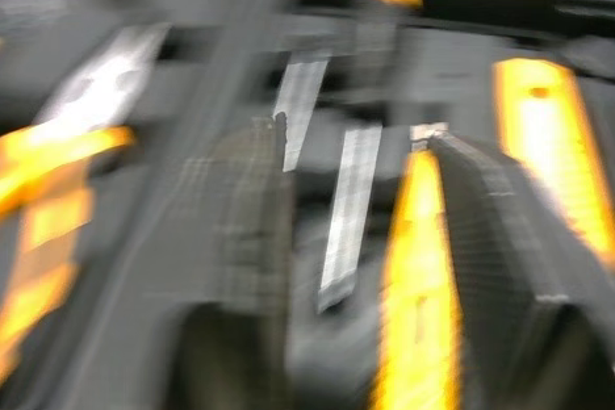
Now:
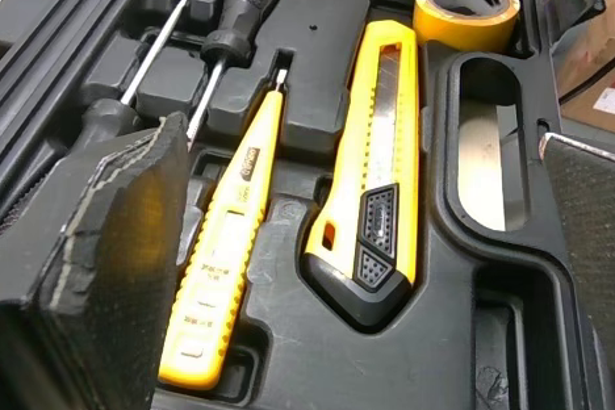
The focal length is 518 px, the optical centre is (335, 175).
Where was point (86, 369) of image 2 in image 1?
on the gripper
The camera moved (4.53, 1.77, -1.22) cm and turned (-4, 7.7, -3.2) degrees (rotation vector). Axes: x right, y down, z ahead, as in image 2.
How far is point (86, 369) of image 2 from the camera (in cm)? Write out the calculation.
Same point in image 1: it moves with the camera, so can't triangulate
Depth by eye ≈ 5.8 cm
